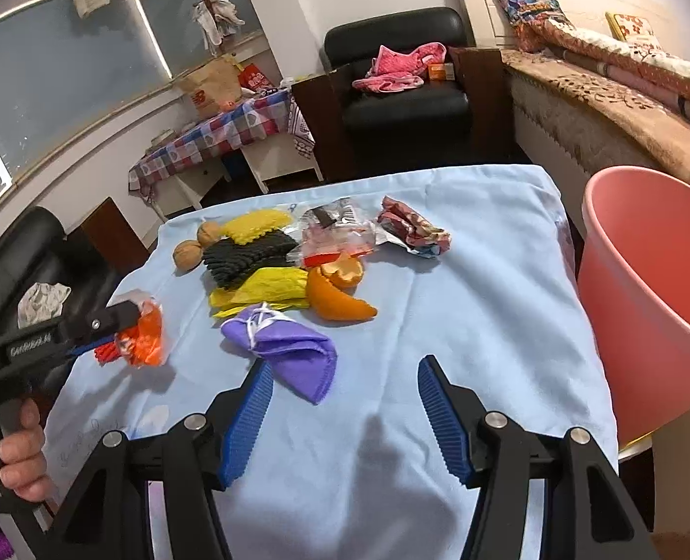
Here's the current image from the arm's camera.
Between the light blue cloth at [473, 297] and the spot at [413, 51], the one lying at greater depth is the spot at [413, 51].
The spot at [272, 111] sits 123.0 cm from the camera.
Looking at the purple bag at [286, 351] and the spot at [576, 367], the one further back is the purple bag at [286, 351].
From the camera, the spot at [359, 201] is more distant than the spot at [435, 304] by 10.2 cm.
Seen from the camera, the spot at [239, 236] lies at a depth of 25.9 cm.
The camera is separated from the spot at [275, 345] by 18.4 cm.
